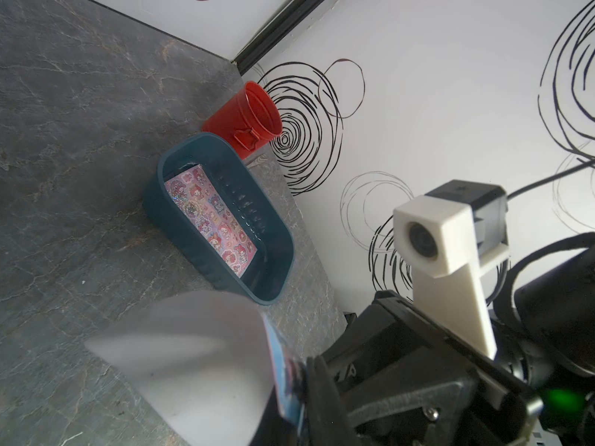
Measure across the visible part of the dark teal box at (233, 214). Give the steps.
Actual span ≈ 16.7 cm
Opposite edges: (186, 258), (261, 189)
Span in the image = sqrt((261 - 186)^2 + (258 - 189)^2) = 102 px
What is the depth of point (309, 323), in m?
0.54
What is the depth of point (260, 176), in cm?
56.7
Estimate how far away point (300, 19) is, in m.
0.59
